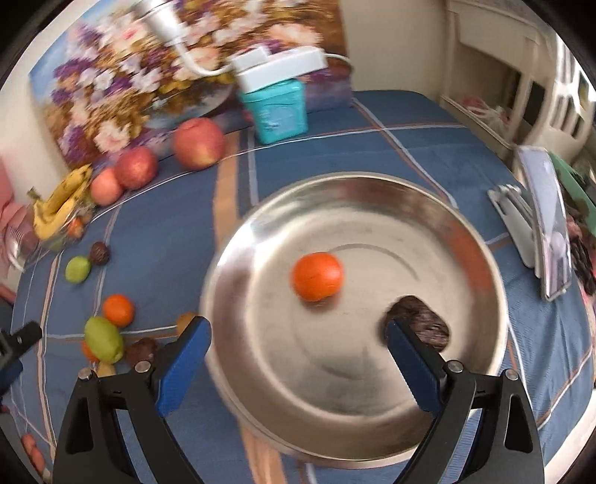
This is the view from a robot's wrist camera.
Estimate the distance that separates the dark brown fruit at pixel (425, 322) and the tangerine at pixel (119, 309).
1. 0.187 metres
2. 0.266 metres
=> 2
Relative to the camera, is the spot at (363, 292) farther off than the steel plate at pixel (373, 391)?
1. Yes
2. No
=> 1
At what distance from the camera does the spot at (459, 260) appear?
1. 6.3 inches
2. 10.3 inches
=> 1
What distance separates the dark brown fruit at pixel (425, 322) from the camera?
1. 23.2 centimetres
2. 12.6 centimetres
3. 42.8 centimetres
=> 2
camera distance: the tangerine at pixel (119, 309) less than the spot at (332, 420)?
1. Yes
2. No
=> 2
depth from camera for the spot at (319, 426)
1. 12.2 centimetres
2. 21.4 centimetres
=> 1
